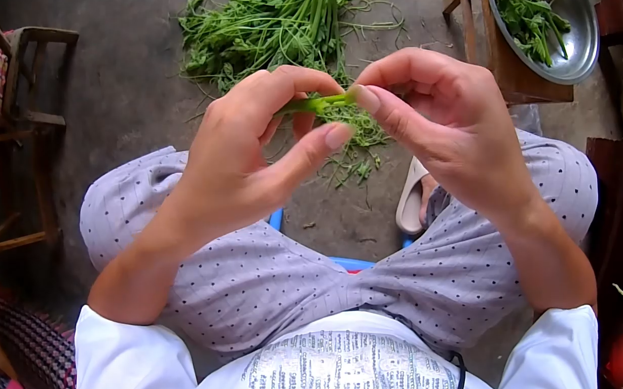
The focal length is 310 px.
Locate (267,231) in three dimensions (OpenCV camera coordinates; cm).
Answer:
(-6.9, 5.9, 48.5)

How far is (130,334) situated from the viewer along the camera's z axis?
0.792 feet

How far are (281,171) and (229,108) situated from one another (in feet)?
0.153

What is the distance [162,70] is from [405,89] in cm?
79.4

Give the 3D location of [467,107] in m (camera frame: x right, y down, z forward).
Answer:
(0.081, -0.043, 0.142)

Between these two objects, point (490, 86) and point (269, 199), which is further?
point (269, 199)

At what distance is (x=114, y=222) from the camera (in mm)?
285

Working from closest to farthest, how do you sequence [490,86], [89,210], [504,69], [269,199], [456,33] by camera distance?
[490,86] → [269,199] → [89,210] → [504,69] → [456,33]

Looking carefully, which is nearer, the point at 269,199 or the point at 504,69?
the point at 269,199

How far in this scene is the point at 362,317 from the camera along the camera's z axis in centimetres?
39.5

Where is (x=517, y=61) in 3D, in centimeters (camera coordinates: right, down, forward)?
(36.0, -21.9, 41.6)

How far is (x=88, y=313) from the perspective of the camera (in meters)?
0.238

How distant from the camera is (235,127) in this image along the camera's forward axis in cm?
16.5

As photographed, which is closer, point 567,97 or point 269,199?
point 269,199

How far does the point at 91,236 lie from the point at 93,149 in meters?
0.719

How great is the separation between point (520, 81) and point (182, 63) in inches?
31.34

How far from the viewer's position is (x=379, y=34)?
687 mm

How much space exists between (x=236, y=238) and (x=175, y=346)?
178 millimetres

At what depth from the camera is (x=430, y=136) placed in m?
0.155

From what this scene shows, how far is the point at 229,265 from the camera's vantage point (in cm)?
39.5

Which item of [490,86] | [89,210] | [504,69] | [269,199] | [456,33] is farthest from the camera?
[456,33]

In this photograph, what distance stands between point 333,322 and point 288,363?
153 millimetres

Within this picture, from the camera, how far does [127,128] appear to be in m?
0.805
